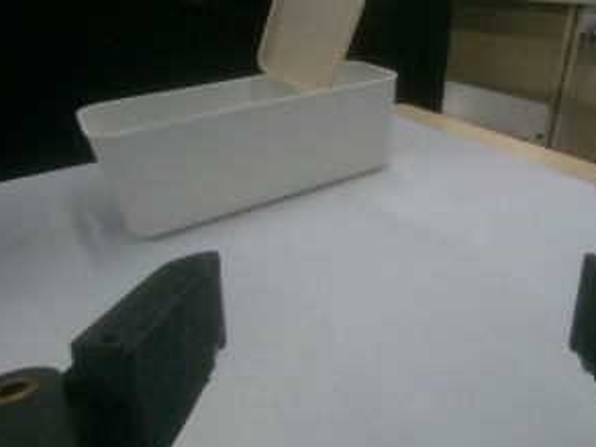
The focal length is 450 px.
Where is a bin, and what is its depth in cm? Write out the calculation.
Position in the image: (239, 154)
Edges: (105, 173), (390, 123)
Apparent size = √((390 − 105)² + (173 − 123)²) = 289 px
Actual size ≈ 25.4 cm
Depth = focal length × actual size ÷ apparent size = 450 × 25.4 ÷ 289 = 39.6 cm
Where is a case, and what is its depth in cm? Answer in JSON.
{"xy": [309, 39], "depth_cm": 39.9}
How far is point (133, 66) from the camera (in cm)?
78.8
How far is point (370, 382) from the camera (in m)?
0.239
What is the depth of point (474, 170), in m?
0.459
